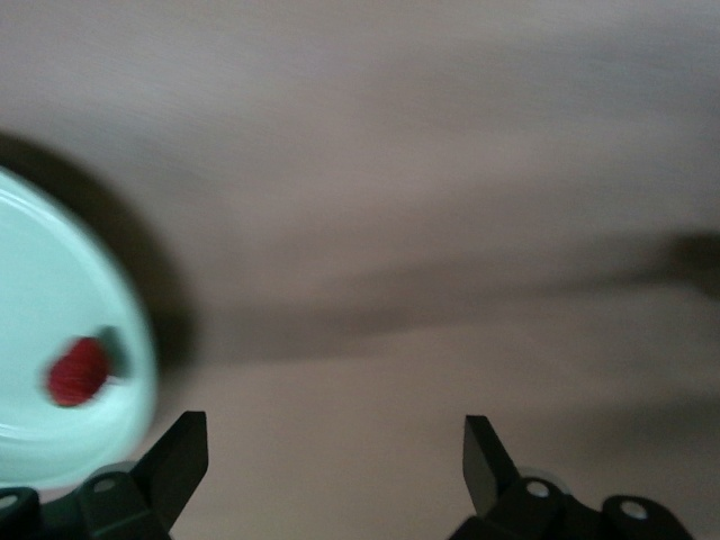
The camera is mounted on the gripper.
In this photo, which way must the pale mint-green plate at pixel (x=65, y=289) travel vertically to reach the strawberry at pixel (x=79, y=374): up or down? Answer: Down
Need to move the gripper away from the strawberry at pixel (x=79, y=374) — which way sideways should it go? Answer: Right
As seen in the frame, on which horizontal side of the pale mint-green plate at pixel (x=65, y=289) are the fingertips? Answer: Right
